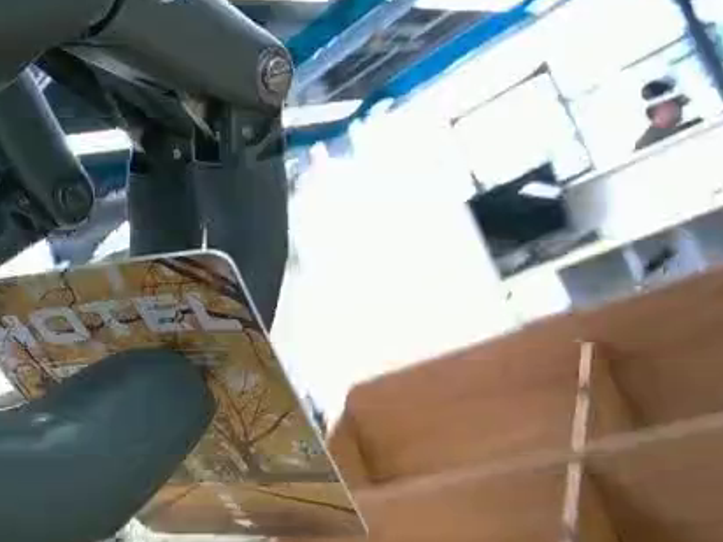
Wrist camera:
- distance from camera to the point at x=551, y=437: 10.2 inches
- distance from camera to the point at x=371, y=435: 11.3 inches
- distance from camera to the point at x=674, y=523: 8.1 inches
- distance from camera to the point at x=722, y=288: 9.1 inches
- distance from camera to the point at x=543, y=355: 10.0 inches
